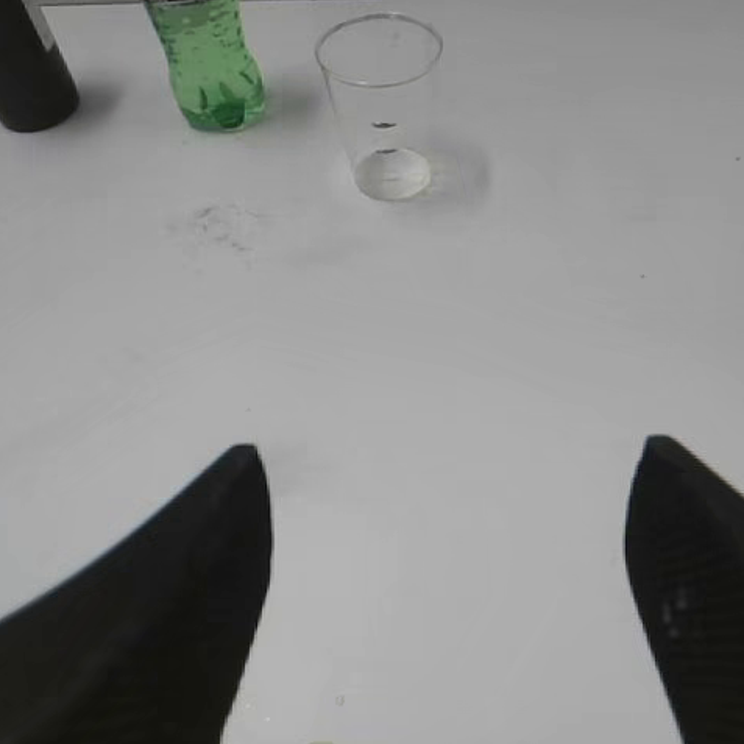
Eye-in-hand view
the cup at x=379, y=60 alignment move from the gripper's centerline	3.8 cm to the left, 3.6 cm up
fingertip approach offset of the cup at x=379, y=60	41.2 cm
